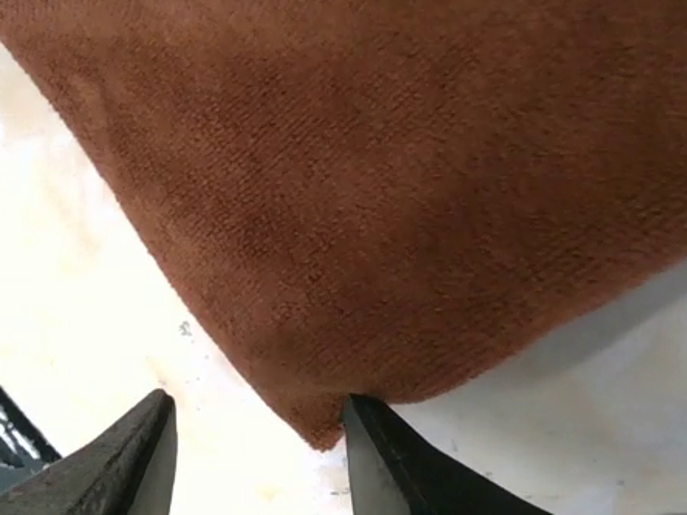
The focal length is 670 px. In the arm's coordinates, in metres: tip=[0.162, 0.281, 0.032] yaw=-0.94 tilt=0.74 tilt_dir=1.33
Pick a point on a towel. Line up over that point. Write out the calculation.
Towel: pixel (420, 132)
Where the gripper would land: (280, 390)
Error right in the image ~ 0.030 m
Error up in the image ~ 0.060 m
Image right, in the arm's axes = (cos(yaw), sin(yaw)) = (cos(-0.94), sin(-0.94)) = (0.590, -0.808)
Image up, in the arm's axes = (-sin(yaw), cos(yaw)) = (0.808, 0.590)
Move = error right * image right + error up * image up = 0.030 * (0.590, -0.808) + 0.060 * (0.808, 0.590) = (0.066, 0.011) m
Target = tip + move = (0.162, 0.281) + (0.066, 0.011) = (0.228, 0.292) m
Distance to move = sqrt(0.066**2 + 0.011**2) = 0.067 m
Lined up already (within 0.02 m)? 0.067 >= 0.02, so no
